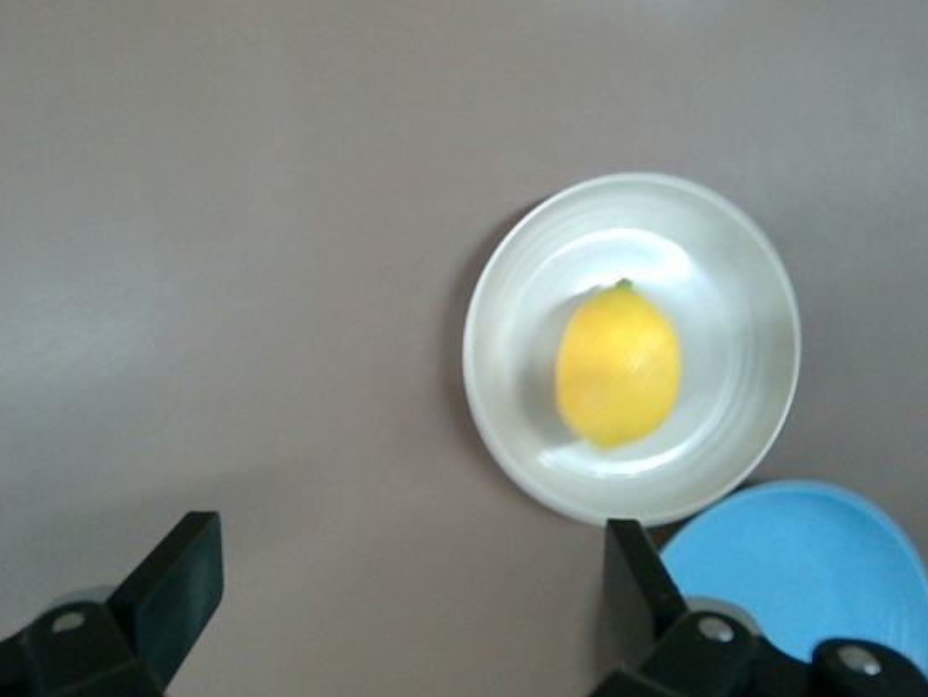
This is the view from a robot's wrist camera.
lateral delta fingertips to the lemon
right: 9.3 cm
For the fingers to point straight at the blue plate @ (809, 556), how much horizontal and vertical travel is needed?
right: 22.7 cm; down: 11.3 cm
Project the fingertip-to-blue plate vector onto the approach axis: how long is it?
22.2 cm
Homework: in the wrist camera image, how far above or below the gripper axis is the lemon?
up: 2.3 cm
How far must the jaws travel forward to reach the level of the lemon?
16.4 cm
